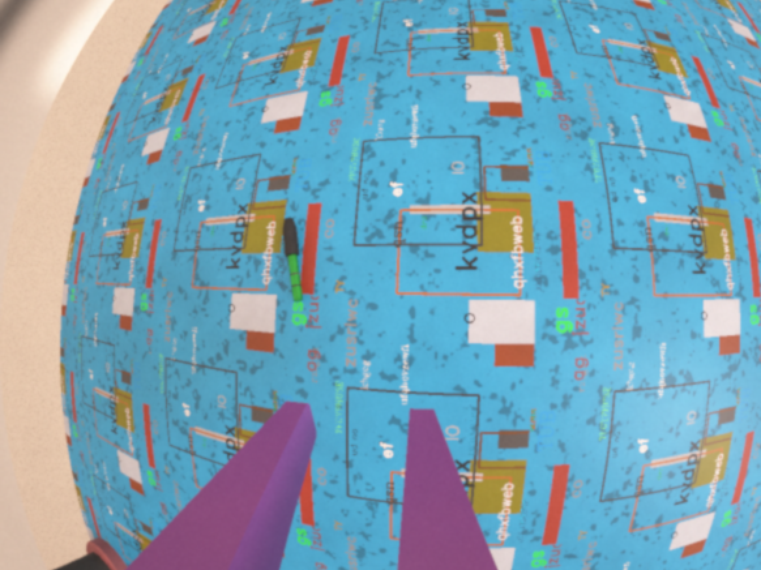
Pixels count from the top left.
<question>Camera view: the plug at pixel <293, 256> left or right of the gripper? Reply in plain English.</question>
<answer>Looks like left.</answer>
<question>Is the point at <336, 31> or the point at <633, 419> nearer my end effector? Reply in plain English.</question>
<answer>The nearer one: the point at <633, 419>.</answer>
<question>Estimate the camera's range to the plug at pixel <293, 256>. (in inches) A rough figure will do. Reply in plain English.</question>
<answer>It's about 8 inches away.</answer>
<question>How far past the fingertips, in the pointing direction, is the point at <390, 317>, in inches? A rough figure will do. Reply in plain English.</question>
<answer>Roughly 4 inches ahead of the tips.</answer>
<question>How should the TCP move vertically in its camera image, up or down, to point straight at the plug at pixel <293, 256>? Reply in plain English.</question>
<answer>Shift up.</answer>
